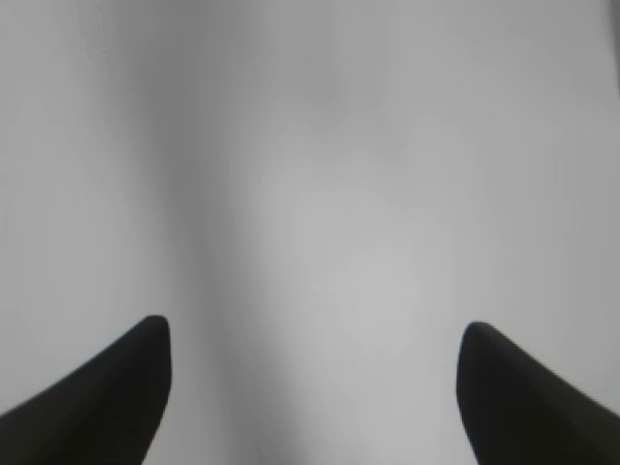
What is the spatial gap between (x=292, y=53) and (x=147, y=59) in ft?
0.299

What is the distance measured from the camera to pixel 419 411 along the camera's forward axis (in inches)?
13.21

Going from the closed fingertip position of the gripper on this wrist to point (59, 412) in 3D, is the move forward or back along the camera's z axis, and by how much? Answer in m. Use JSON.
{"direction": "back", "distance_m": 0.043}

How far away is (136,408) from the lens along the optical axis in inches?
3.89

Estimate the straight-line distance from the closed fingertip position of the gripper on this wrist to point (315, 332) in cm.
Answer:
21.4

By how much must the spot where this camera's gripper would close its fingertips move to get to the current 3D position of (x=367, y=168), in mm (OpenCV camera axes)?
(35, -67, 190)

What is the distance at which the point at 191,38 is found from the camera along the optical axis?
300 mm

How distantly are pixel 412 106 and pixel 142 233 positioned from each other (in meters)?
0.196

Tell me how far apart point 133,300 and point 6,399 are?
0.120m

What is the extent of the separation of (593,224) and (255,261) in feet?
0.730

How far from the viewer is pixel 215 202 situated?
31.6cm

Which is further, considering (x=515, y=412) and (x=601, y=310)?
(x=601, y=310)

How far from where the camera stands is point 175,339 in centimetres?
33.3

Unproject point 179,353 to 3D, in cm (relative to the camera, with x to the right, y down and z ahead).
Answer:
(-9.1, 9.5, 33.4)

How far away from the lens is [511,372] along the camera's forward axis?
3.69 inches

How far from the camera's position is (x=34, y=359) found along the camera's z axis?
0.336 metres

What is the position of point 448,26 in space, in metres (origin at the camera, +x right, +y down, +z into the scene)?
(0.085, -0.117, 0.295)

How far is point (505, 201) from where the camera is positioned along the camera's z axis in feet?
1.022

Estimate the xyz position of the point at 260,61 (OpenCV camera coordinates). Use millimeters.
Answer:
(-32, -98, 301)

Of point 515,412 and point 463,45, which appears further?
point 463,45

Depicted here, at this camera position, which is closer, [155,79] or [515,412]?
[515,412]

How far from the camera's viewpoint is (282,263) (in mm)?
322

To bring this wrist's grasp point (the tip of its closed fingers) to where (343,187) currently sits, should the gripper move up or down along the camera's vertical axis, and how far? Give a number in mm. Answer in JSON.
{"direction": "up", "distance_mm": 55}

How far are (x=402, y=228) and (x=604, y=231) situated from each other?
0.427ft

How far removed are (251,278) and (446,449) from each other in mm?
183
